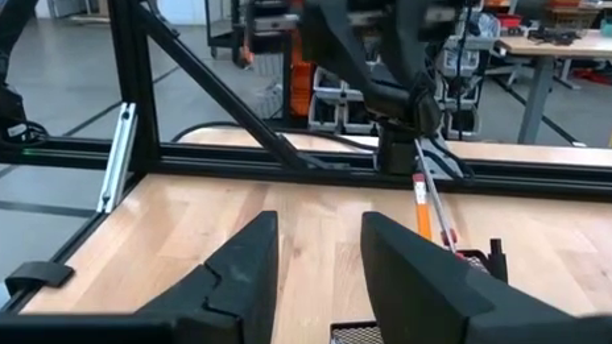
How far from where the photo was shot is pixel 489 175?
1.908 ft

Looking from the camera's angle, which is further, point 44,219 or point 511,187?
point 44,219

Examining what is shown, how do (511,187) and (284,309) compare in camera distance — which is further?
(511,187)

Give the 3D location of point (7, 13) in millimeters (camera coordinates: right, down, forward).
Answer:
(-427, -226, 570)

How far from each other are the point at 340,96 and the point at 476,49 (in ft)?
2.125

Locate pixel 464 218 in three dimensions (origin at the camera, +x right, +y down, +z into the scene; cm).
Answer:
(19.0, 5.5, 52.5)

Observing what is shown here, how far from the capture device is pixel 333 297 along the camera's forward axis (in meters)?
0.400

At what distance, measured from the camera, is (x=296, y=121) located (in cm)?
258.1

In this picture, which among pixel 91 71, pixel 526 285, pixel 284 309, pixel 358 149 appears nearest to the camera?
pixel 284 309

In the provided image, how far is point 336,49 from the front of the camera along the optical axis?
311mm

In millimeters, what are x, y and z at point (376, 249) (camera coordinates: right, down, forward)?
(15, 16, 91)

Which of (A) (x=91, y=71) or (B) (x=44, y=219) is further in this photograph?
(A) (x=91, y=71)

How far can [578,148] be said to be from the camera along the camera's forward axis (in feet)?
2.326

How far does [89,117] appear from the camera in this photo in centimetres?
295.8

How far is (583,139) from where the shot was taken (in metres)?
2.785

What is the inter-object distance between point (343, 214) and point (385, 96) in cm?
15.1

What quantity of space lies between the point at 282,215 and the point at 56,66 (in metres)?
4.540

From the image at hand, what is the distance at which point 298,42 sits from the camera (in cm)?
33.4

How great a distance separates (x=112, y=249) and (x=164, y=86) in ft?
11.409

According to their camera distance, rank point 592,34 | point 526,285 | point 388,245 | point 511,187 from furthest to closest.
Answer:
point 592,34 → point 511,187 → point 526,285 → point 388,245

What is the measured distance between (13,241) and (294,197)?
178.3 cm

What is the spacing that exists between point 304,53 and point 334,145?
36.7cm

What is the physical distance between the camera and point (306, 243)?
472mm
